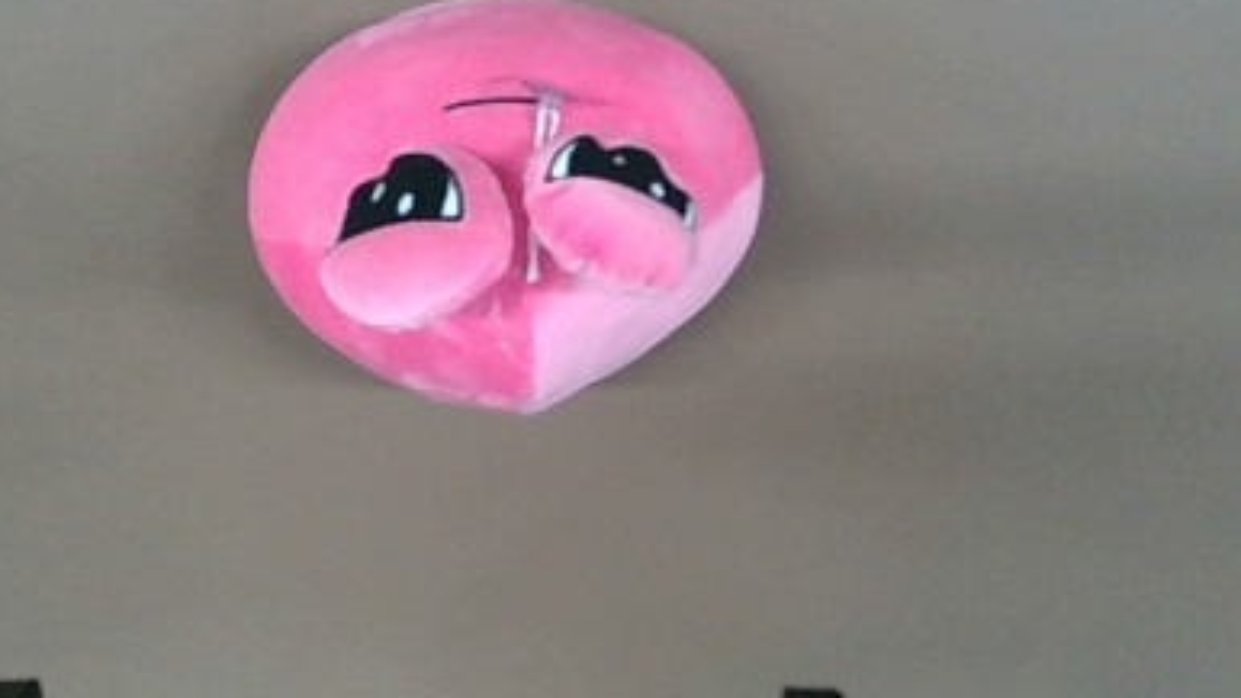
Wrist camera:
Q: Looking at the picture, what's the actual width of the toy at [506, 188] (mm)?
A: 180 millimeters
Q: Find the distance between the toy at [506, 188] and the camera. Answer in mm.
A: 403 millimeters
